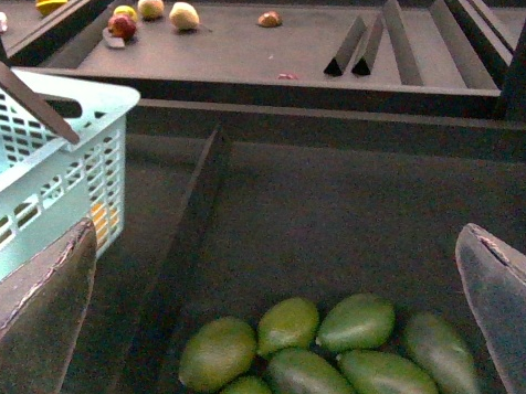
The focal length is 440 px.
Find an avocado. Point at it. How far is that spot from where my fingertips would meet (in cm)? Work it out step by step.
Where the fingertips would meet: at (274, 237), depth ≈ 10.0 cm
Avocado: at (380, 375), depth ≈ 42.5 cm
Ahead = object depth - fingertip depth = 42.5 - 10.0 = 32.5 cm
Right of the fingertips ≈ 12.9 cm
Down from the fingertips ≈ 20.9 cm
Total distance = √(ahead² + right² + down²) = √(32.5² + 12.9² + 20.9²) = 40.7 cm
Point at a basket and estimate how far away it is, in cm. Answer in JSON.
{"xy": [27, 183], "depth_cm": 38.8}
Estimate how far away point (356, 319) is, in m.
0.474
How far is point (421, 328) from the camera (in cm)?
47.1
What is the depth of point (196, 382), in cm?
43.8
